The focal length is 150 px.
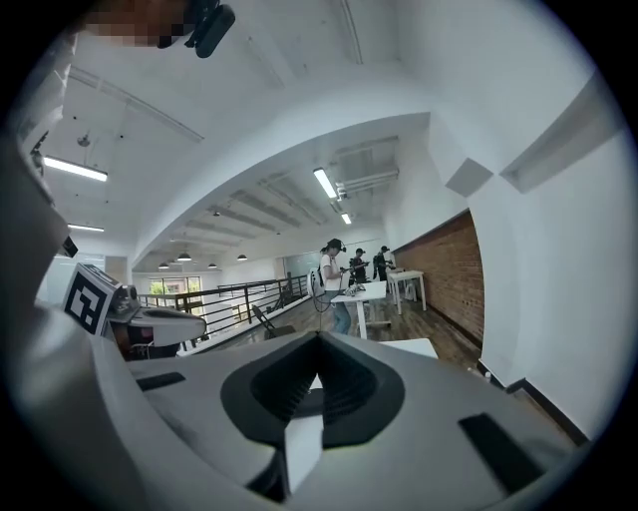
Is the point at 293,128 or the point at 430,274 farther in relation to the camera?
the point at 430,274

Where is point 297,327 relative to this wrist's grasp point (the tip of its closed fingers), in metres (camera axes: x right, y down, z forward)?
(-0.382, 1.277, 2.389)

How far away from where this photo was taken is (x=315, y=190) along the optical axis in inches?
125.68

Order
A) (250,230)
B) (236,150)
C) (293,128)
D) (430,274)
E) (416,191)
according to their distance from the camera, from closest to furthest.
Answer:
(293,128) < (236,150) < (416,191) < (430,274) < (250,230)

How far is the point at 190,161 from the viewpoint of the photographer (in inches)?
58.31

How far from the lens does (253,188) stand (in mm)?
2651

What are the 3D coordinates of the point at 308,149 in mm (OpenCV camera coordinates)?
(-86, -825, 1050)

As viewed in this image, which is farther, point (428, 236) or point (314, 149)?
point (428, 236)

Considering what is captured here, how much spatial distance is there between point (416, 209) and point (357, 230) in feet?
8.357

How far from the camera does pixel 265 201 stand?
3.246 m

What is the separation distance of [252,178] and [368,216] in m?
3.893

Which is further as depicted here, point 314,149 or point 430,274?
point 430,274

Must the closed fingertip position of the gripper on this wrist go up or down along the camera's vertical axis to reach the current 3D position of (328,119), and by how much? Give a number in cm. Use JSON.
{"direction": "up", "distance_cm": 106.6}

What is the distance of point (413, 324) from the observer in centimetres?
180.2

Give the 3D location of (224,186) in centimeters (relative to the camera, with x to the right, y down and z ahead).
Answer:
(-93.2, -66.0, 126.4)

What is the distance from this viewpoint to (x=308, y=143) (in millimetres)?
988

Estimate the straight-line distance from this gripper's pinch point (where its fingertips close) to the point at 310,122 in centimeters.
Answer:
137.6

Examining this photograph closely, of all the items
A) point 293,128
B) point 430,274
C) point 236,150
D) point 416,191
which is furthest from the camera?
point 430,274

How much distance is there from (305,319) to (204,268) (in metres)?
3.965

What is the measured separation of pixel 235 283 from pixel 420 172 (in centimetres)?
502.0

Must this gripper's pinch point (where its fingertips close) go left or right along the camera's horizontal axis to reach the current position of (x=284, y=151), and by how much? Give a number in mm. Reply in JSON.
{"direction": "left", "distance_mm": 265}

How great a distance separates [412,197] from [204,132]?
3.042 m

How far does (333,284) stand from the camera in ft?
5.882

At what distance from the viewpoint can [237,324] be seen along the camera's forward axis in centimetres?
256.8

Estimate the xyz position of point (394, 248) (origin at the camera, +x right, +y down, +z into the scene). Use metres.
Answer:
(2.035, -0.141, 3.832)

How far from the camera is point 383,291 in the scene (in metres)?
1.518

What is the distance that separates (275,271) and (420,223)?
366.3 cm
